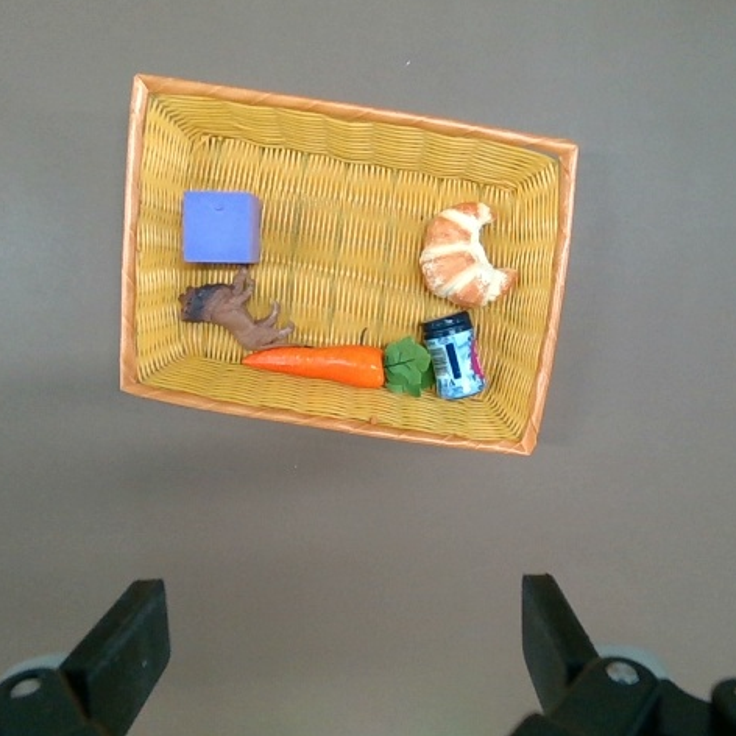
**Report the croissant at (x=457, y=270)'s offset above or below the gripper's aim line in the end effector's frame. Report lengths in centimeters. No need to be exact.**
10 up

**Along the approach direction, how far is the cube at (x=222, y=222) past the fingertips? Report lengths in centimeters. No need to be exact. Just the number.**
39

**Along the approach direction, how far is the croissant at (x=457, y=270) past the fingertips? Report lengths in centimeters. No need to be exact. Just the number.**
41

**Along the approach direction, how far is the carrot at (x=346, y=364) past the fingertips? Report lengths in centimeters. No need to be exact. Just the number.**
43

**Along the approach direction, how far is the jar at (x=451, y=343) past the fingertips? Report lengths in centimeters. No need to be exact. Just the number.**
41

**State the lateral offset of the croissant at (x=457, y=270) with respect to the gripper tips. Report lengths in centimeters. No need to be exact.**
8 right

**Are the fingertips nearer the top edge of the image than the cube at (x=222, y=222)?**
no

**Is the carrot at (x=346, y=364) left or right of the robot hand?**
left

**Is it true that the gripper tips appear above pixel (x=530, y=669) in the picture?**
yes

